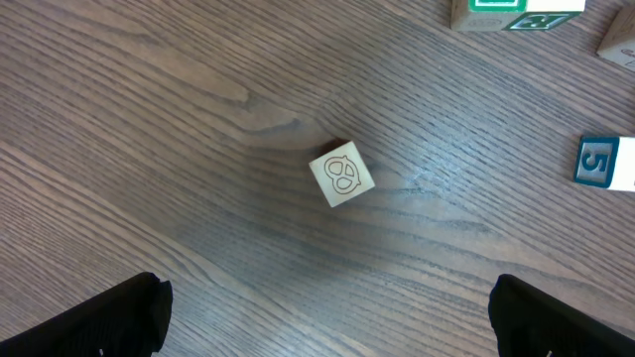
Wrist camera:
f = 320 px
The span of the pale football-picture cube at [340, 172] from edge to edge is 2.9 centimetres.
